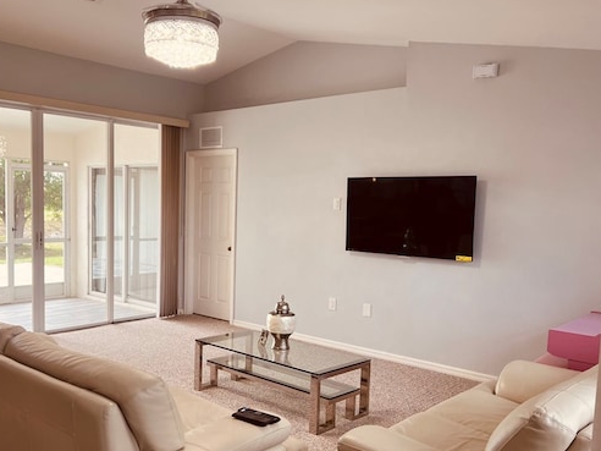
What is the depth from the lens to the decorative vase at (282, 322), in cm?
393.6
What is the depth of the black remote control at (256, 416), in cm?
233.2
